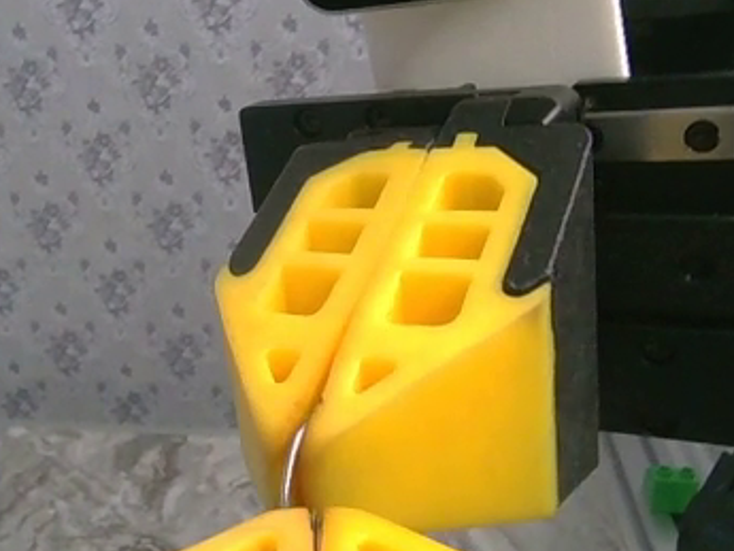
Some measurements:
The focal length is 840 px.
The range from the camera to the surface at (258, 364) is 11.2 cm.
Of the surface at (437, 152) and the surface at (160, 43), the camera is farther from the surface at (160, 43).
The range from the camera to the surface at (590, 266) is 13.1 cm.
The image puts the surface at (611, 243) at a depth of 16.1 cm.
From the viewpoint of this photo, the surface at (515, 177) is 12.9 cm away.
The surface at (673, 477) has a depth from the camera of 63.8 cm.
